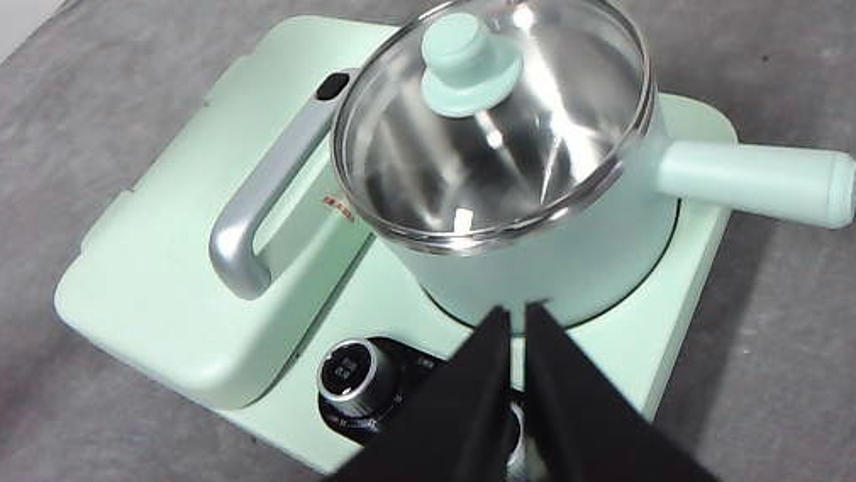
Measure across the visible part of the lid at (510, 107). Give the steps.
Real span ~ 15.4 cm
Edges: (341, 179), (645, 51)
Apparent span = sqrt((645 - 341)**2 + (179 - 51)**2) = 330 px
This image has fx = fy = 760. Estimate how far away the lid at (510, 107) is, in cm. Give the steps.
Distance from the camera = focal length * real span / apparent span = 760 * 15.4 / 330 = 35.5 cm
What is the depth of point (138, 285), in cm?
43.9
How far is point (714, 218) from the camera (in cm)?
39.0
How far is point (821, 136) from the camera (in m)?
0.464
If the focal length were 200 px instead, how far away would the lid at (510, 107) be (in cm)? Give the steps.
Distance from the camera = focal length * real span / apparent span = 200 * 15.4 / 330 = 9.3 cm
